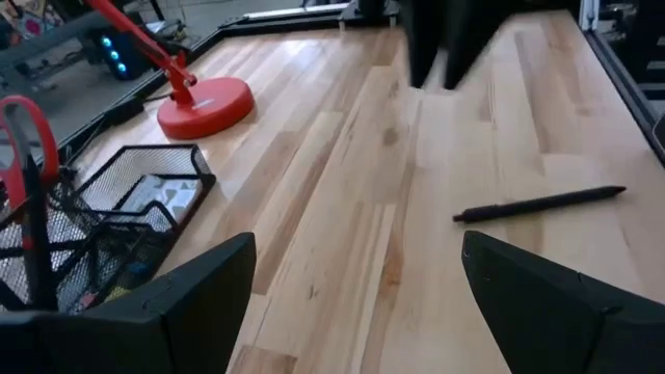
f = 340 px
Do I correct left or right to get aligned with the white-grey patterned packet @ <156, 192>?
left
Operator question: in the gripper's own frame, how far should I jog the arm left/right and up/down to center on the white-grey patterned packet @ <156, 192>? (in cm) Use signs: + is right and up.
(-21.4, -7.8)
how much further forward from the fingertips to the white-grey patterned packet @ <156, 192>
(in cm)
26.0
